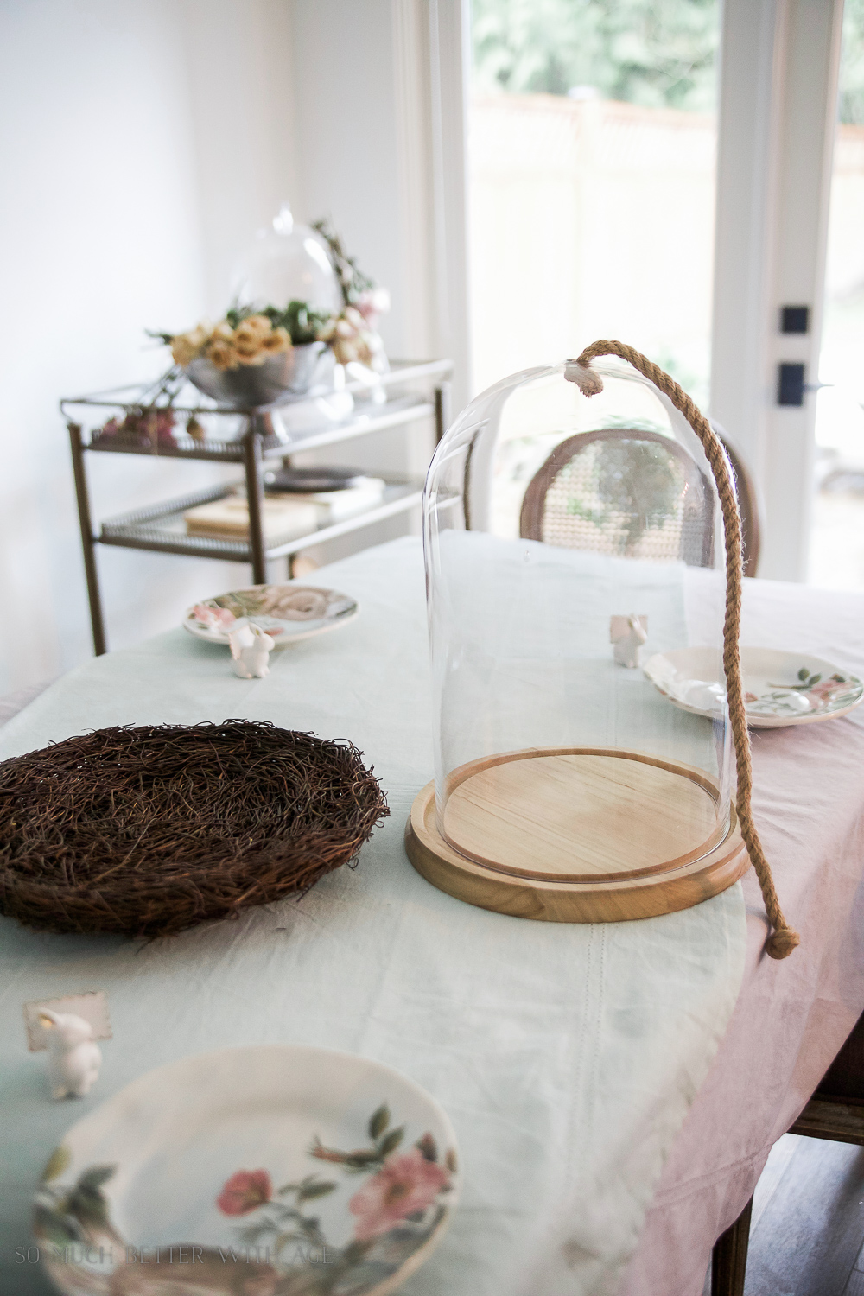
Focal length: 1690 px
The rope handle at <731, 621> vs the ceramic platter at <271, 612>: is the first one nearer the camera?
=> Yes.
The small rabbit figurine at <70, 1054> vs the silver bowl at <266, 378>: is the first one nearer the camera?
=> Yes.
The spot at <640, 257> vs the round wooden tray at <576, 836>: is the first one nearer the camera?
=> No.
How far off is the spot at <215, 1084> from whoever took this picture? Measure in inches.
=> Approximately 45.7 inches.
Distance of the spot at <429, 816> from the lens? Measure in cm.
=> Approximately 148.0 centimetres.
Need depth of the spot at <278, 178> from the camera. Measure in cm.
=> Approximately 358.3 centimetres.
